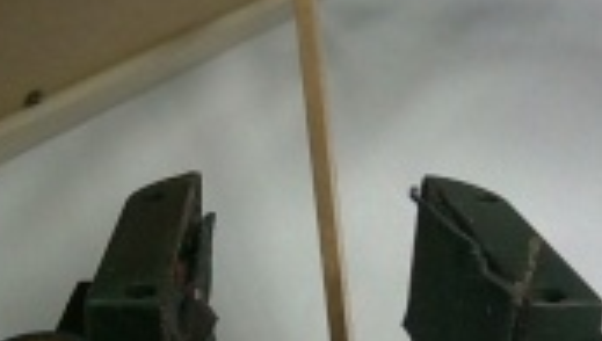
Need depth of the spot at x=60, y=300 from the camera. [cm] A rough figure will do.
19 centimeters

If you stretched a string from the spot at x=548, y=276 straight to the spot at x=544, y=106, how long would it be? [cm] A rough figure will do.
21 centimeters

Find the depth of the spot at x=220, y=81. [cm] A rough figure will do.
26 centimeters

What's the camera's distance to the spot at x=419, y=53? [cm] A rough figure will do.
29 centimeters

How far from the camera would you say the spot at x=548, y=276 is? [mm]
82 millimeters

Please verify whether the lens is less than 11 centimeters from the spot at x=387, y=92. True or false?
false

